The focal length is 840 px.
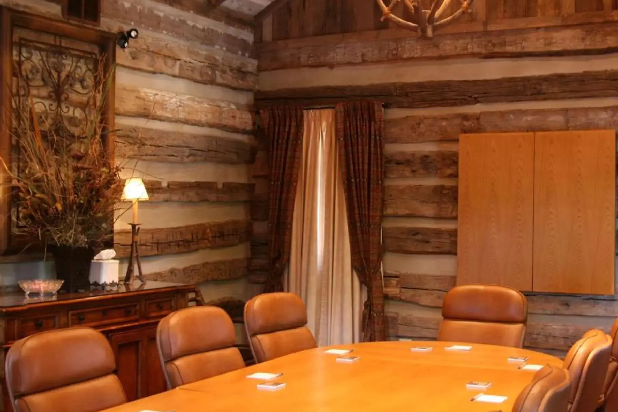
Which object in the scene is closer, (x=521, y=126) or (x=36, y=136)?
(x=36, y=136)

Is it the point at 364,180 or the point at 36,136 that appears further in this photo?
the point at 364,180

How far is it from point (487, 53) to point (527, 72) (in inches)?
13.7

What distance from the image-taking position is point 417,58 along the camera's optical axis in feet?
22.1

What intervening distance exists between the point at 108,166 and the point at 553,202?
3165 mm

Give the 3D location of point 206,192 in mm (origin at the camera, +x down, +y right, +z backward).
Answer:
(-111, -825, -6819)

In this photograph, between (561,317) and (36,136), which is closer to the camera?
(36,136)

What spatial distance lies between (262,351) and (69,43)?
8.55ft

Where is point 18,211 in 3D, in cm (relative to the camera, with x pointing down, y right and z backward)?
(3, -172, -512)

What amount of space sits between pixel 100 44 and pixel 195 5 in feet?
3.80

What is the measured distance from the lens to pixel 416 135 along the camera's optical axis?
674 centimetres

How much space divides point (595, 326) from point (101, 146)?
12.3 ft

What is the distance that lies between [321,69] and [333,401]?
4.53 m

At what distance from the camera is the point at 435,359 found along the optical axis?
3.98 m

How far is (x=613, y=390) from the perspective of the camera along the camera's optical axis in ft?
12.2

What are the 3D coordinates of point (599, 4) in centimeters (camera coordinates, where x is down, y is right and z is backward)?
(-150, 216, -605)

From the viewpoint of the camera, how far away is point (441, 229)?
6649mm

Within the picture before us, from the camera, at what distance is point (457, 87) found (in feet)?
21.5

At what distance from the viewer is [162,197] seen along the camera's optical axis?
6.31m

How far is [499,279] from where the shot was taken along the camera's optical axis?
6.28 metres

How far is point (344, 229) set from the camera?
275 inches
